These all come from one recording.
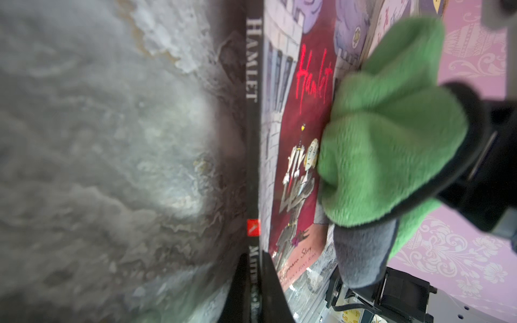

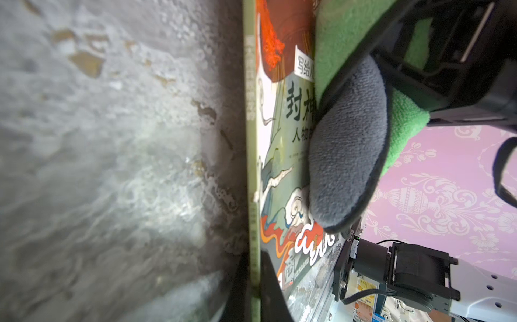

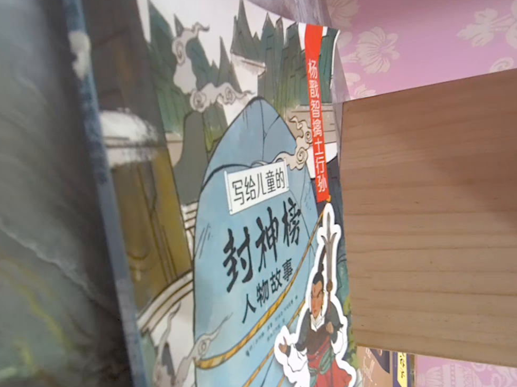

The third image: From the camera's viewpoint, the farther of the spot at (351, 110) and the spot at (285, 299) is the spot at (351, 110).
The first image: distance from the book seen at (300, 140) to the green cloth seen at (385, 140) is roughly 0.052m
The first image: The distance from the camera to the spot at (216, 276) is 0.088m.
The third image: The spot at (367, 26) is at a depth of 0.364m.
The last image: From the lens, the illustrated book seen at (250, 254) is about 0.135m away.
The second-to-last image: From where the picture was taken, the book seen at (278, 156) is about 0.101m away.
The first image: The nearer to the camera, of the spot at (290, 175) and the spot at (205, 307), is the spot at (205, 307).
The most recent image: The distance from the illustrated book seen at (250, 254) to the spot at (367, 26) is 0.302m.
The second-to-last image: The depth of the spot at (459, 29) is 0.104m.
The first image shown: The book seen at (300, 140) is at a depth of 0.114m.
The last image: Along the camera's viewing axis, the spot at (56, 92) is 0.073m out.
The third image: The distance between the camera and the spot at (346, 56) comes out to 0.392m.
